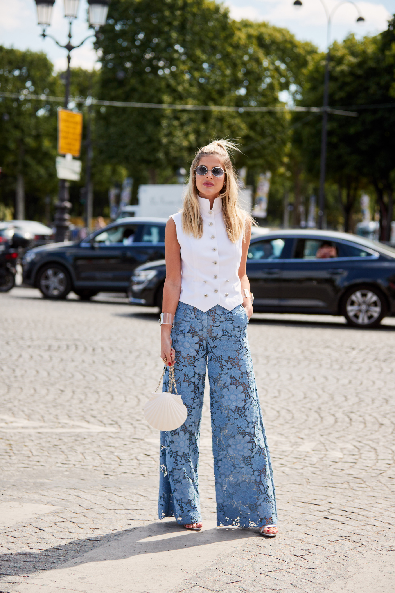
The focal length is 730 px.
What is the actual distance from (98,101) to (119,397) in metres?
31.8

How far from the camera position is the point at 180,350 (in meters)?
3.46

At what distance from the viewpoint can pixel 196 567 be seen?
303 centimetres

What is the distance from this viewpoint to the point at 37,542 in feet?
10.8

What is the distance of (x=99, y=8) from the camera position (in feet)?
57.2

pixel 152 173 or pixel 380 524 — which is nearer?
pixel 380 524

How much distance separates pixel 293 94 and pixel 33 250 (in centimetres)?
3809

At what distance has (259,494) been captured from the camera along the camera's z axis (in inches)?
135

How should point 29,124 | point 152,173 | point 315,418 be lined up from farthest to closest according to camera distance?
1. point 29,124
2. point 152,173
3. point 315,418

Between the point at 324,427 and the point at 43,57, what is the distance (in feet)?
174

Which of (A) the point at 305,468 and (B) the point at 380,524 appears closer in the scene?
(B) the point at 380,524

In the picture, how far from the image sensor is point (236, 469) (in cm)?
345

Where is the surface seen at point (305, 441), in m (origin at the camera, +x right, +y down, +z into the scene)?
(0.76, 1.02, 5.12)

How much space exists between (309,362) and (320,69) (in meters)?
32.2

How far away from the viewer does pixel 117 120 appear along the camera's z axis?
36344 millimetres

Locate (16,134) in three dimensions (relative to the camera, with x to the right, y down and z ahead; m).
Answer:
(-13.27, -11.84, 53.16)

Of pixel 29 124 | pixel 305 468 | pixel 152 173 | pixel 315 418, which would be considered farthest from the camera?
pixel 29 124

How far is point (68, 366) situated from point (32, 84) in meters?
50.3

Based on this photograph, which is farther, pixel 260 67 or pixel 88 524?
pixel 260 67

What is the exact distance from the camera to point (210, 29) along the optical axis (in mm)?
36250

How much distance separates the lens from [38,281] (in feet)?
50.1

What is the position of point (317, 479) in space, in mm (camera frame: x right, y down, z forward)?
(714, 1086, 4320)

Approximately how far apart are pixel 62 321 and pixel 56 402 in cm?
546
